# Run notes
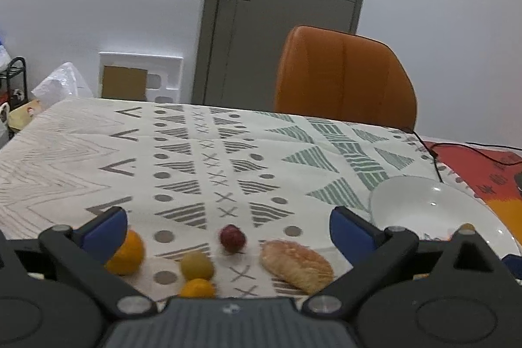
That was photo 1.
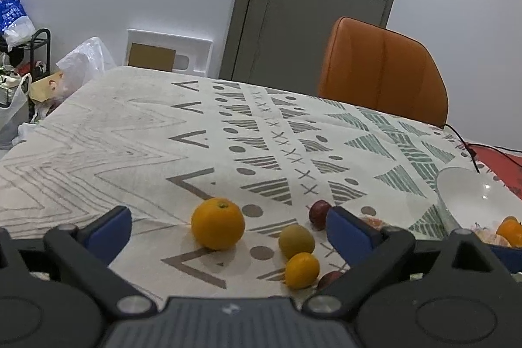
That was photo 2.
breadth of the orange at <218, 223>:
3.8 centimetres
